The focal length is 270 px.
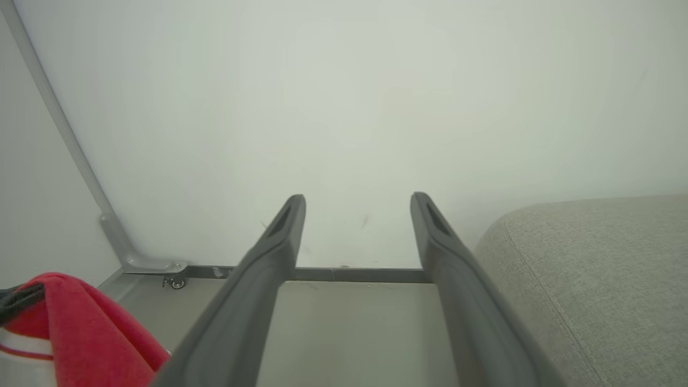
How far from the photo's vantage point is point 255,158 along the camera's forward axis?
64.4 centimetres

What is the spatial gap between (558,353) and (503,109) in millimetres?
436

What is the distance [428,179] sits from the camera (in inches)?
23.55

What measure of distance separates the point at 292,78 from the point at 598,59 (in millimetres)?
550

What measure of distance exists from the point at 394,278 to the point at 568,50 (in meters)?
0.616

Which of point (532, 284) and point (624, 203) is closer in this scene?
point (532, 284)

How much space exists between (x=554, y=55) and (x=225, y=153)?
700 mm

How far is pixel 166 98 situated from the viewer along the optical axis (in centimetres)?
60.9

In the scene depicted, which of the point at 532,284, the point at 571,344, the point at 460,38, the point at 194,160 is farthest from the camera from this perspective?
the point at 194,160

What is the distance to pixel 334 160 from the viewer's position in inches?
24.14

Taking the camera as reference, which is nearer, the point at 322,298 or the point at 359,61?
the point at 359,61

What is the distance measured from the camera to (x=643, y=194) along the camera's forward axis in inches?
20.63

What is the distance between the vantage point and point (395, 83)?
0.511 metres

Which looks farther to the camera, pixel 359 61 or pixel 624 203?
pixel 359 61

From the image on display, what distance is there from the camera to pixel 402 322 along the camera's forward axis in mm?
655

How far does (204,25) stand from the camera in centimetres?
52.0

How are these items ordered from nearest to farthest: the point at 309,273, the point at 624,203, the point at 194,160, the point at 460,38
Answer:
the point at 624,203 → the point at 460,38 → the point at 194,160 → the point at 309,273

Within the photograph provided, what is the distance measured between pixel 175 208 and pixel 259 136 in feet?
1.202

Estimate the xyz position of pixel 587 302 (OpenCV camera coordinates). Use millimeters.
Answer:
(221, 80, 234)

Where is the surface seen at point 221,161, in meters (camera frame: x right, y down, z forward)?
(-0.310, -0.133, 0.663)

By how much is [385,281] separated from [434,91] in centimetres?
50.8

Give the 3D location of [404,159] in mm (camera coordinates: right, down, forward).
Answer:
(130, -120, 584)

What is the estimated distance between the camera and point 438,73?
0.489 meters
